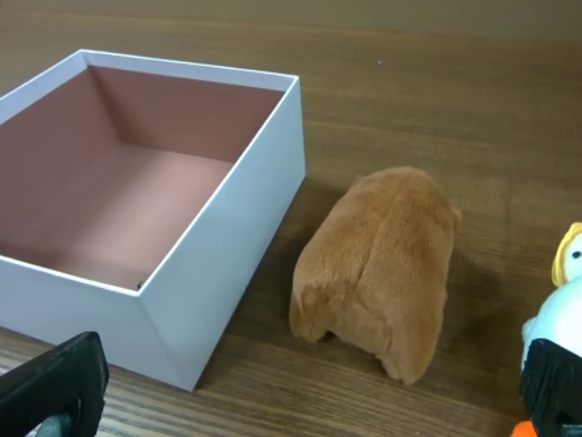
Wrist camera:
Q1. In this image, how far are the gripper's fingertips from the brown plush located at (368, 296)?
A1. About 10.5 centimetres straight-line.

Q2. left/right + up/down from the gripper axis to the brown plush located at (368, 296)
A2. Move the gripper 2.1 centimetres to the right and 5.2 centimetres down.

